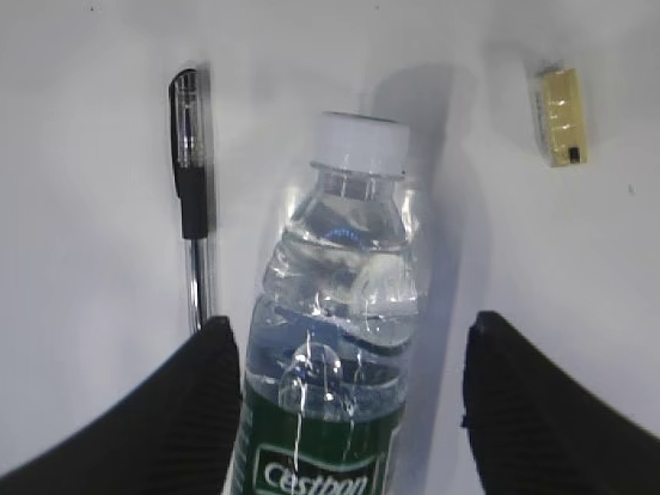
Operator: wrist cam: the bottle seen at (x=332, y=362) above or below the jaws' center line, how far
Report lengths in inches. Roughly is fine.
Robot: Down by 2 in
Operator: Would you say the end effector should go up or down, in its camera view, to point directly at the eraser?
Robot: Up
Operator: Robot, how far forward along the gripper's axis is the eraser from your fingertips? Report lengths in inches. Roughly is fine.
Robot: 4 in
